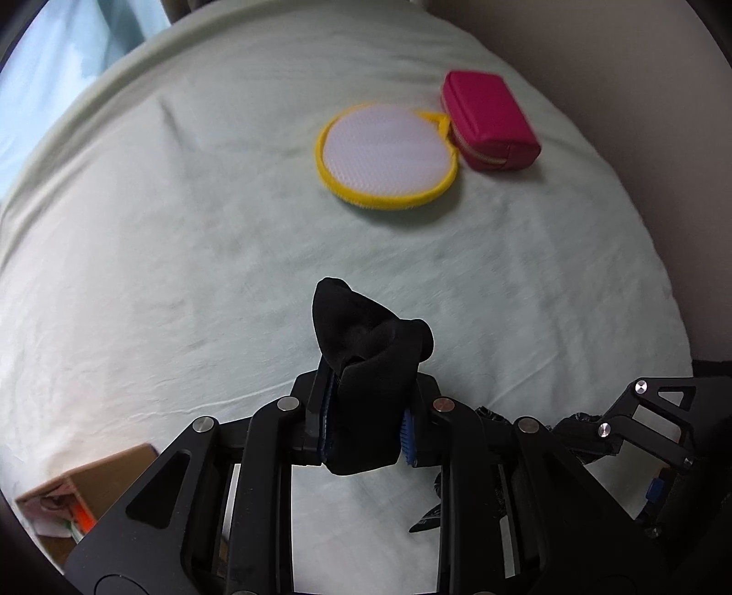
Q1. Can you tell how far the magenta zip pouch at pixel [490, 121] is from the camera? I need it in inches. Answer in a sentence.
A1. In camera coordinates, the magenta zip pouch at pixel [490, 121] has a depth of 6.9 inches.

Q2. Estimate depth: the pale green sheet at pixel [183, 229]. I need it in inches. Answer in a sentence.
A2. The range from the camera to the pale green sheet at pixel [183, 229] is 7.2 inches.

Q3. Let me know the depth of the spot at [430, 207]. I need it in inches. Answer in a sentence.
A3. Along the camera's viewing axis, the spot at [430, 207] is 7.6 inches out.

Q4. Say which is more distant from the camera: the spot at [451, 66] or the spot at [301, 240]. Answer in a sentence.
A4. For the spot at [451, 66] versus the spot at [301, 240], the deeper object is the spot at [451, 66].

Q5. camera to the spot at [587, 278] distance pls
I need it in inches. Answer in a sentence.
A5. By my estimate, the spot at [587, 278] is 7.4 inches from the camera.

